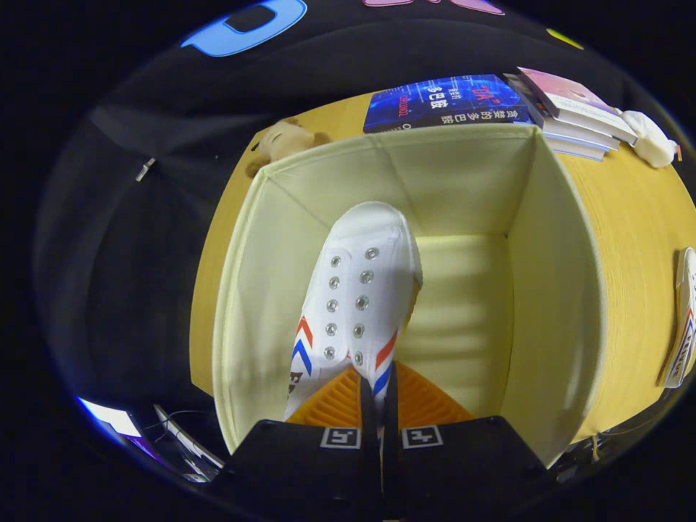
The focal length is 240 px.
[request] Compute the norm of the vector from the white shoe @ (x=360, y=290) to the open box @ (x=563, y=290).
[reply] 113mm
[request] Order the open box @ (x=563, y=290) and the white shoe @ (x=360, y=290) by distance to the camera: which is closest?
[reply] The open box
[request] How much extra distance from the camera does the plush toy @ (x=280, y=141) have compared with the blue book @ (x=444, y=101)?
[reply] 114mm
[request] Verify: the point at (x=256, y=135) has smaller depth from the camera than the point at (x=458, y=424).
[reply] No
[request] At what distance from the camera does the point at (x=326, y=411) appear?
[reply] 84mm
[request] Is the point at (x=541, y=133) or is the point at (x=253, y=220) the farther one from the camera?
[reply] The point at (x=253, y=220)
